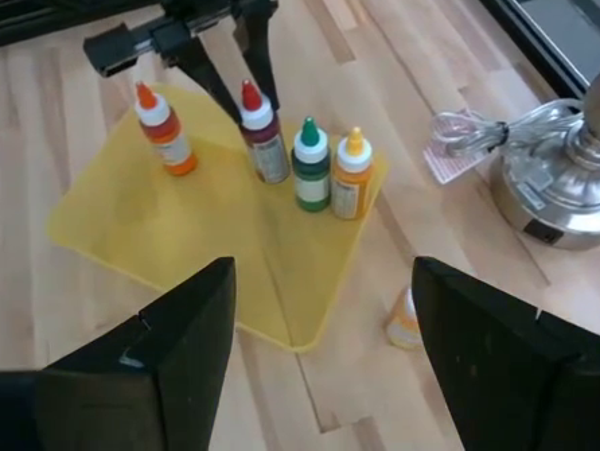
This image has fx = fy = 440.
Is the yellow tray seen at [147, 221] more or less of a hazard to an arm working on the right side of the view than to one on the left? less
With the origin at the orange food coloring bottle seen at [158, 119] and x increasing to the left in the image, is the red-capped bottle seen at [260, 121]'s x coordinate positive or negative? negative
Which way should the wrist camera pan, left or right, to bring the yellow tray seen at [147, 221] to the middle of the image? left
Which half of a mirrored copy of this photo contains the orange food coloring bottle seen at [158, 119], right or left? right
